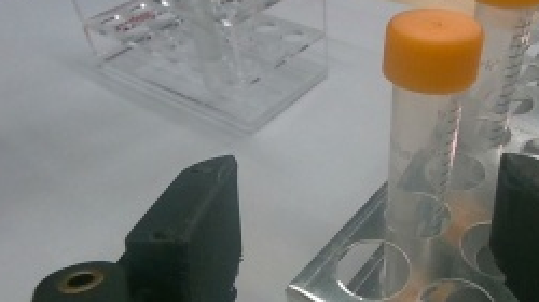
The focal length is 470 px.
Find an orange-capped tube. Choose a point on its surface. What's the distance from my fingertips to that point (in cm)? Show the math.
Where the fingertips would meet: pixel (370, 221), depth ≈ 11.2 cm
Orange-capped tube: pixel (434, 37), depth ≈ 9.5 cm
Forward = object depth - fingertip depth = 9.5 - 11.2 = -1.7 cm
Right of the fingertips ≈ 1.2 cm
Down from the fingertips ≈ -3.8 cm
Distance = √(forward² + right² + down²) = √((-1.7)² + 1.2² + (-3.8)²) = 4.3 cm
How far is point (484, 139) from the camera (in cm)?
15.4
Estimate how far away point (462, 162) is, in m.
0.15
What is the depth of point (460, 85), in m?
0.10
